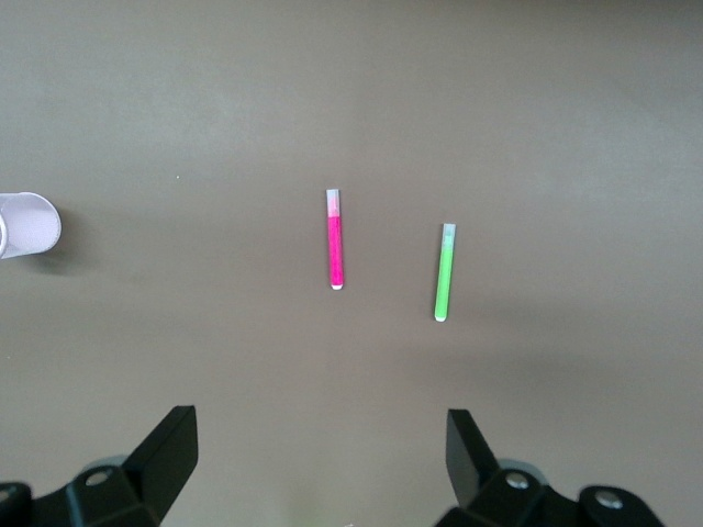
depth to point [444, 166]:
55 cm
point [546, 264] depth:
56 cm
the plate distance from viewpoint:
Not found
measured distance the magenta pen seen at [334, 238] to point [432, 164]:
16 cm
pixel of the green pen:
[442, 272]
